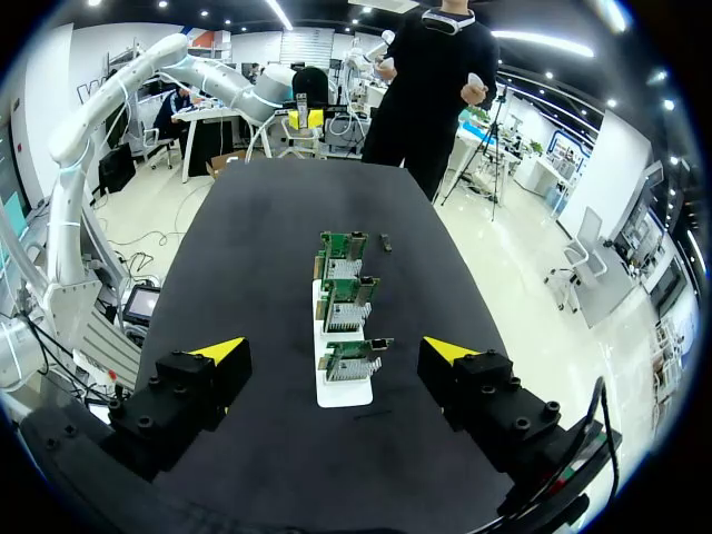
### From where this photo was taken, how far away is the surface at column 428, row 264? (in centimetres)
It's 50 cm away.

### Please report how much more distance separates the camera from the surface at column 498, row 273 than from the surface at column 374, row 354. (in centimetres)
Approximately 147 cm.

### Along the camera's viewing axis, how much farther is the surface at column 282, row 145 than the surface at column 266, row 282? (in centimetres)
194 cm, approximately.

### Determine whether the surface at column 263, row 154 or the surface at column 517, row 195 is closer to the camera.
The nearer one is the surface at column 263, row 154.

